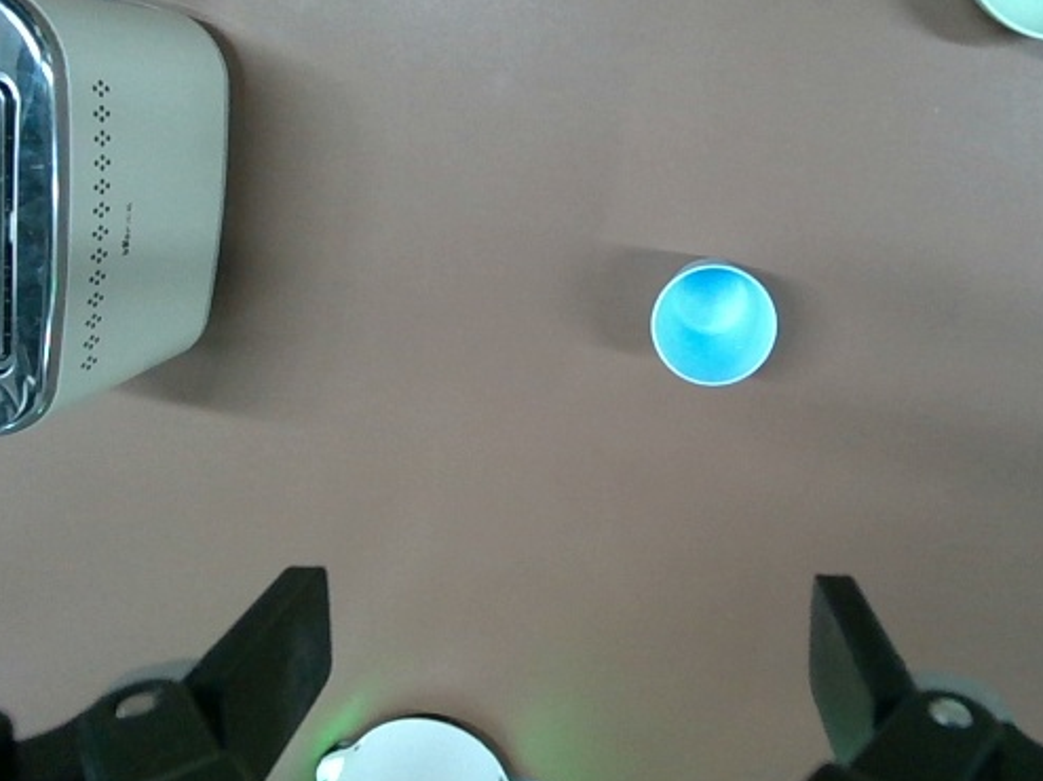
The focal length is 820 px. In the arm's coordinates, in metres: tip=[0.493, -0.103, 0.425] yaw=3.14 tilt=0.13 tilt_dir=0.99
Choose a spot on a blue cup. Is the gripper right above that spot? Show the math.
Blue cup: pixel (712, 321)
Spot straight below the gripper: (652, 276)
Offset right in the image ≈ 0.042 m
Offset up in the image ≈ -0.033 m
Image right, in the arm's axes = (cos(yaw), sin(yaw)) = (cos(3.14), sin(3.14)) = (-1.000, 0.002)
Image up, in the arm's axes = (-sin(yaw), cos(yaw)) = (-0.002, -1.000)
Move = offset right × image right + offset up × image up = 0.042 × (-1.000, 0.002) + (-0.033) × (-0.002, -1.000) = (-0.042, 0.033) m
Goal = tip + move = (0.493, -0.103) + (-0.042, 0.033) = (0.451, -0.070) m
Length of the move = √((-0.042)² + 0.033²) = 0.053 m
Lined up (within 0.02 m)? 0.053 ≥ 0.02, so no
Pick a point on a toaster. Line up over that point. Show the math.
Toaster: pixel (83, 98)
Spot straight below the gripper: (652, 276)
Offset right in the image ≈ -0.291 m
Offset up in the image ≈ 0.124 m
Image right, in the arm's axes = (cos(yaw), sin(yaw)) = (cos(3.14), sin(3.14)) = (-1.000, 0.002)
Image up, in the arm's axes = (-sin(yaw), cos(yaw)) = (-0.002, -1.000)
Move = offset right × image right + offset up × image up = -0.291 × (-1.000, 0.002) + 0.124 × (-0.002, -1.000) = (0.291, -0.125) m
Goal = tip + move = (0.493, -0.103) + (0.291, -0.125) = (0.784, -0.228) m
Length of the move = √(0.291² + (-0.125)²) = 0.317 m
Lined up already (within 0.02 m)? 0.317 ≥ 0.02, so no
